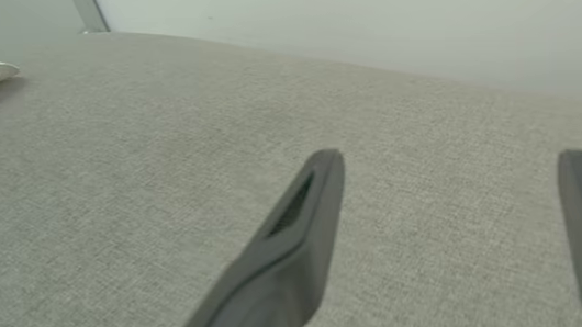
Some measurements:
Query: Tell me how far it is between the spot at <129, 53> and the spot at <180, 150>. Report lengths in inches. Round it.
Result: 9
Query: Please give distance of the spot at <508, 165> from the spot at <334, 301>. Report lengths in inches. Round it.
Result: 5
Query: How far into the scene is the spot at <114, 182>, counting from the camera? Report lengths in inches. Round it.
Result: 13
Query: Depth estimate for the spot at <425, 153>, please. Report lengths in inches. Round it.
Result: 11
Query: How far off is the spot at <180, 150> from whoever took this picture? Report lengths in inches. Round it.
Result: 13
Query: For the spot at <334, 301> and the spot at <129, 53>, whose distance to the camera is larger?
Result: spot at <129, 53>
